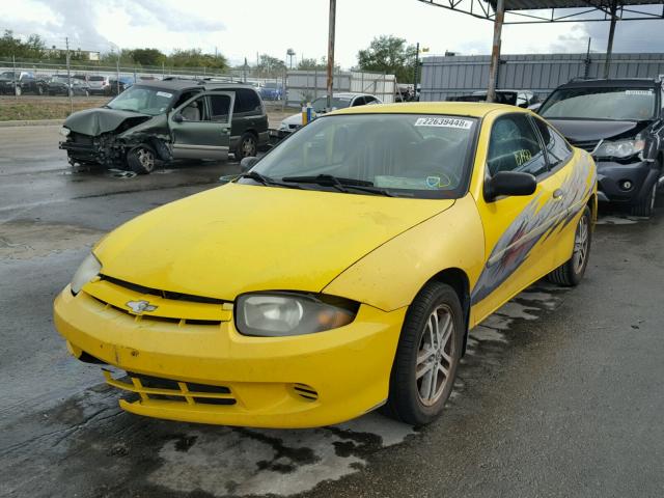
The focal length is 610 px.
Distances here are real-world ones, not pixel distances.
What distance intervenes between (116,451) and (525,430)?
1936mm

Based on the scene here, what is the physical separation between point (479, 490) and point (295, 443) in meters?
0.85

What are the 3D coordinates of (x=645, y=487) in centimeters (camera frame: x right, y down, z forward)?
(131, 100, 256)

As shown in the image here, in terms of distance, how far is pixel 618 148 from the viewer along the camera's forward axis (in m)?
7.87

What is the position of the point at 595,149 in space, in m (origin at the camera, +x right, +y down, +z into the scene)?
(3.40, -1.28, 7.93)

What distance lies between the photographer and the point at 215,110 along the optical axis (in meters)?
12.6

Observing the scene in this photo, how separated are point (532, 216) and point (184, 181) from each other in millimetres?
8251

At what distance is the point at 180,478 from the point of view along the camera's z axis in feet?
8.42

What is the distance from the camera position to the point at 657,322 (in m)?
4.53

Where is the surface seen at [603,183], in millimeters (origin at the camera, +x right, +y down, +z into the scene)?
(3472, -843, 7848)

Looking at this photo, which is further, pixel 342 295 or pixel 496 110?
pixel 496 110

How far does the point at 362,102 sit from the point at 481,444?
639 inches

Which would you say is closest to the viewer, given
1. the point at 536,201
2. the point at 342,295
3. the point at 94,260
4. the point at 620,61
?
the point at 342,295

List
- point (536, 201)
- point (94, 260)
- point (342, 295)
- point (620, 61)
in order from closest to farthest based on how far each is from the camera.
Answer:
point (342, 295) → point (94, 260) → point (536, 201) → point (620, 61)

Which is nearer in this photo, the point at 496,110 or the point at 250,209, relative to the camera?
the point at 250,209

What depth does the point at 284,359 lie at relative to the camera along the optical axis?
7.83ft

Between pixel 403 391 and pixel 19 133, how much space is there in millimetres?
19217

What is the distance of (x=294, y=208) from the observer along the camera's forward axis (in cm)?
326

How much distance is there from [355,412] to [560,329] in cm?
237

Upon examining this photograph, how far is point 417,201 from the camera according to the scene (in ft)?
10.8

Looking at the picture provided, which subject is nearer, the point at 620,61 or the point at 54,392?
the point at 54,392

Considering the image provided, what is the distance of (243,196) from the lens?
360 cm

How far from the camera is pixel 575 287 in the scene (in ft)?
17.4
